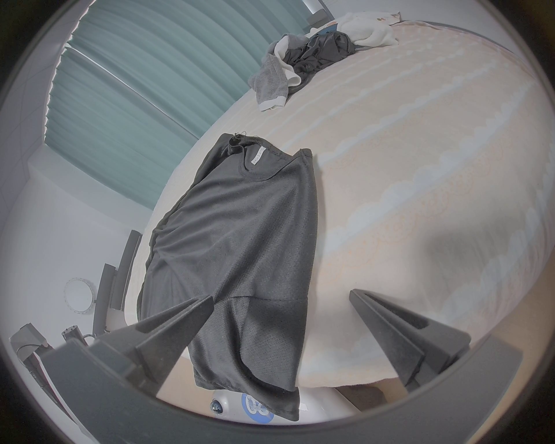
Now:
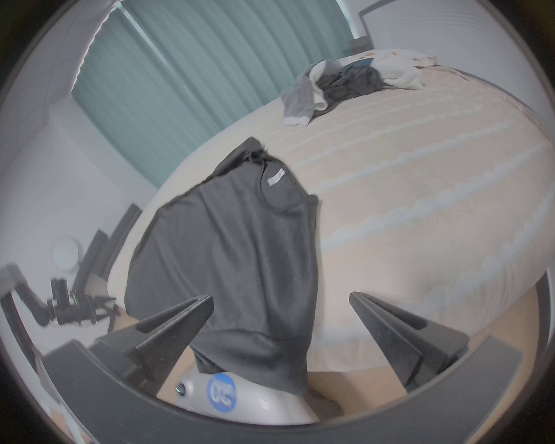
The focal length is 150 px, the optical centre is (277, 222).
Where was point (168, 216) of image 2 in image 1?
[164, 233]
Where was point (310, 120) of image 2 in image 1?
[287, 98]
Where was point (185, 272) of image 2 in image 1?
[188, 294]
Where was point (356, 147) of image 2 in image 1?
[346, 111]
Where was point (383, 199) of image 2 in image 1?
[399, 160]
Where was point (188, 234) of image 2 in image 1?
[184, 252]
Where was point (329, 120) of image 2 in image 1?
[307, 92]
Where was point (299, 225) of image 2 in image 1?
[303, 214]
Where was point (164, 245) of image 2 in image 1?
[164, 268]
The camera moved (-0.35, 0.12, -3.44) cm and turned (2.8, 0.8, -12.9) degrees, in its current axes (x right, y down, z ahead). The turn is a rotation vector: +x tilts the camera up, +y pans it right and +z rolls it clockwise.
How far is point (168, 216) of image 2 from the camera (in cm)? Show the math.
Same point in image 1: (164, 233)
Lens distortion: too large to triangulate
Estimated depth ≈ 41.7 cm
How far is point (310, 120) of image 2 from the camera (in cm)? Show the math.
Same point in image 1: (287, 98)
Lens distortion: too large to triangulate
Estimated depth ≈ 34.2 cm
